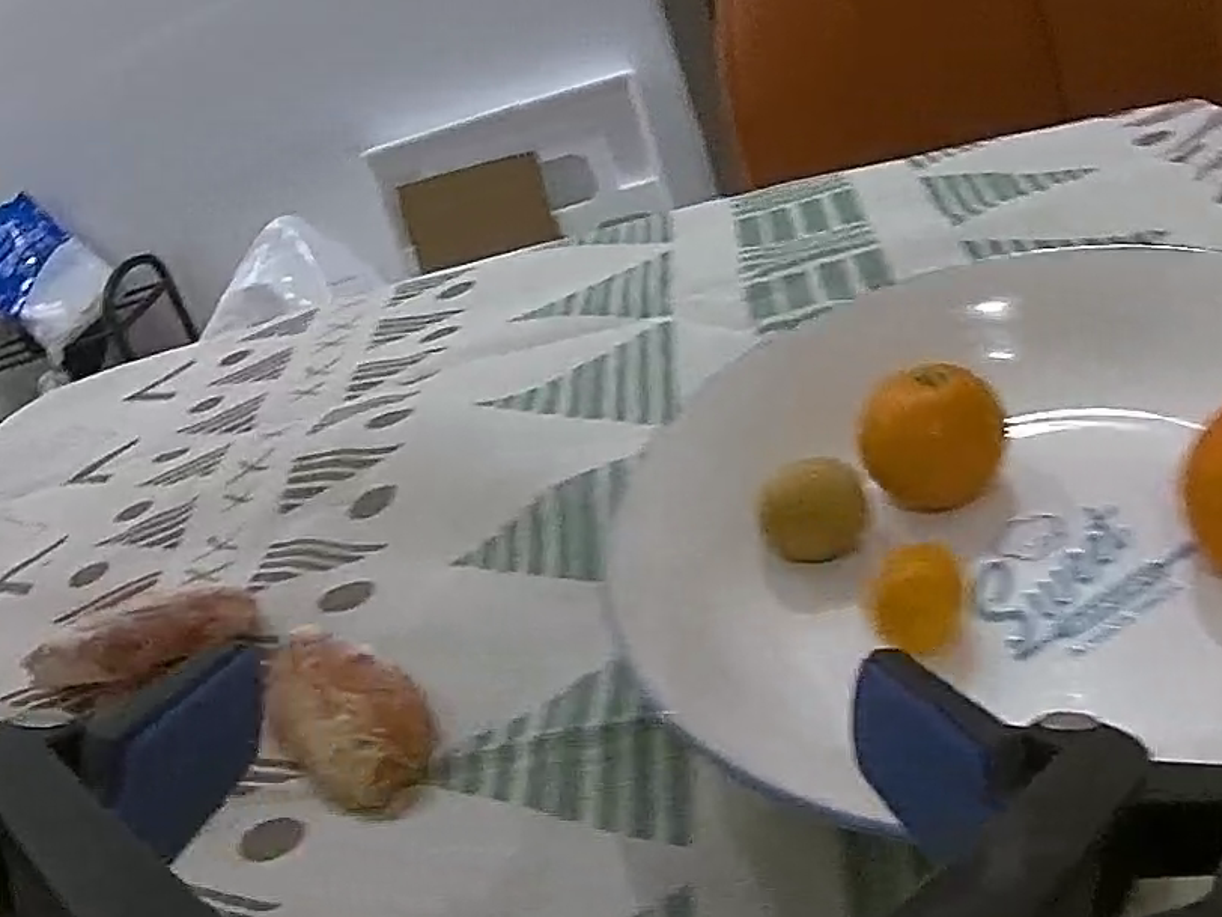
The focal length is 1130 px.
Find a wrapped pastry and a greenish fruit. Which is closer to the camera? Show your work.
Wrapped pastry: at (140, 642), depth ≈ 30.8 cm
Greenish fruit: at (814, 509), depth ≈ 27.0 cm
Comparison: 27.0 < 30.8
Closer to the camera: greenish fruit
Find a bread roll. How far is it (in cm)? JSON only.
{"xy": [355, 720], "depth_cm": 27.0}
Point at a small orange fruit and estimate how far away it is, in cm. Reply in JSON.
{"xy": [915, 597], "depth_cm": 23.3}
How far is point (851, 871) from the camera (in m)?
0.201
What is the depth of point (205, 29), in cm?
176.6
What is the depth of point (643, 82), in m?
1.703
